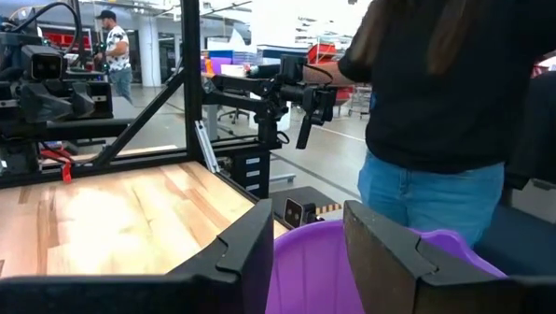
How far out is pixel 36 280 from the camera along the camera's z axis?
0.116 feet

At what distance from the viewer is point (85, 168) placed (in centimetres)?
67.8

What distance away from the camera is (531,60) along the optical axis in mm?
534

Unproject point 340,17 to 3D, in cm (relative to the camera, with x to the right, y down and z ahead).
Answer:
(100.0, -220.6, 476.6)

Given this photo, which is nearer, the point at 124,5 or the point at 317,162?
the point at 317,162

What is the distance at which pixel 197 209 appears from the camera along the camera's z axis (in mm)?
535

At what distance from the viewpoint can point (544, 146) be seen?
128.3cm

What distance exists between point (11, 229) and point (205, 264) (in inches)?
21.74

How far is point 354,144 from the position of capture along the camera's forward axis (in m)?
4.666

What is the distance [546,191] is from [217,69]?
259.8 cm

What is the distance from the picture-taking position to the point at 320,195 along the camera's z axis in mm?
2854

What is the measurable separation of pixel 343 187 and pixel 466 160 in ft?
8.112

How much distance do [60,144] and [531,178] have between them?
1864 millimetres

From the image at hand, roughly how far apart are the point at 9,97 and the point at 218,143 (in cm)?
56.5

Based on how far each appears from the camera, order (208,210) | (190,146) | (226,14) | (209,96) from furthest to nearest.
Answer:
(226,14) > (209,96) > (190,146) > (208,210)

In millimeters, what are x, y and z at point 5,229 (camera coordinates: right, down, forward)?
(-406, 108, 450)

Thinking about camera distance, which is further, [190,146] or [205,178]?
[190,146]

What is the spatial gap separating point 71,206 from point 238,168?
465 millimetres

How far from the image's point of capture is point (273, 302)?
8.63 inches

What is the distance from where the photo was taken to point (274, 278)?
0.219 meters

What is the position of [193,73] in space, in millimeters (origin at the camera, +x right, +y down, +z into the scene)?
(-211, -209, 762)

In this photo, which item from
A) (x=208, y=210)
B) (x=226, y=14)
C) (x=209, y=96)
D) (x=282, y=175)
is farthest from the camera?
(x=226, y=14)

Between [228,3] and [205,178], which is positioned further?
[228,3]
